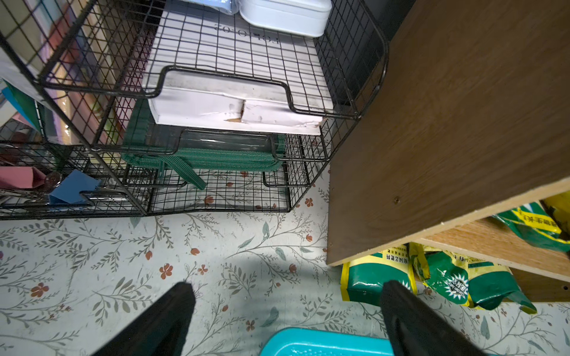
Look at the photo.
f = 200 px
Q: In the camera view, which way is the shelf board at <484, 239> from the yellow-green fertilizer bag at <367, 272>: left or right? Format: JSON
A: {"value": "right"}
Q: Would the gripper fingertips be able to reach the small yellow-and-green fertilizer bag at <440, 266> by moving at most 10 cm in a straight line? Format: JSON
A: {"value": false}
Q: compared to the shelf board at <484, 239>, is the small yellow-and-green fertilizer bag at <440, 266> closer to or farther from the camera? Format: JSON
A: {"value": "farther"}
Q: If someone dragged the shelf board at <484, 239> to the yellow-green fertilizer bag at <367, 272>, would that drag bring the object closer to the camera or farther from it? Format: JSON
A: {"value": "farther"}
